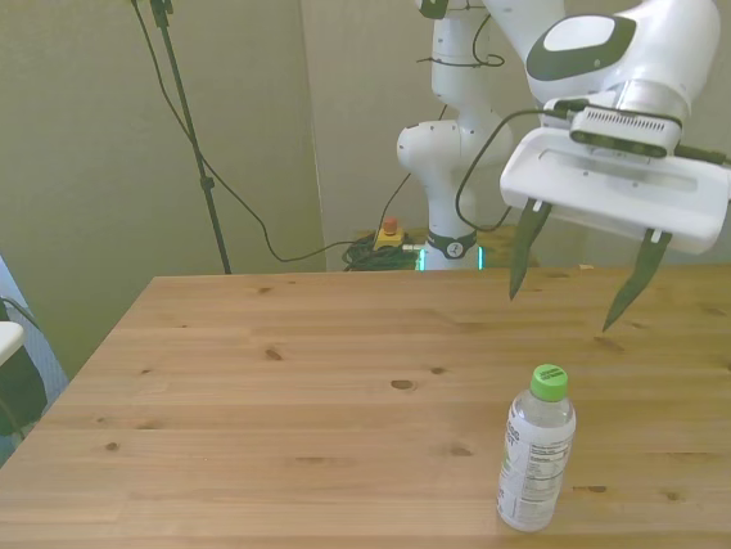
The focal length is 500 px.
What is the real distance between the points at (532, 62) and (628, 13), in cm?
10.2
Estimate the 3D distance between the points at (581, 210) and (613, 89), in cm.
11.8
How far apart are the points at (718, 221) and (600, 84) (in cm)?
18.3
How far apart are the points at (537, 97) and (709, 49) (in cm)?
15.9
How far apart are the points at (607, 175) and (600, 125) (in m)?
0.048
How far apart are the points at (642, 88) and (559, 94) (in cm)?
9.0
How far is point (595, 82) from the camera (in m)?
0.505
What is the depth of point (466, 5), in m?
0.807
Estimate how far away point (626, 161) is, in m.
0.468
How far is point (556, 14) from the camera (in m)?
0.660
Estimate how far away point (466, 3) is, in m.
0.803
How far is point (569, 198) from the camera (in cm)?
47.4
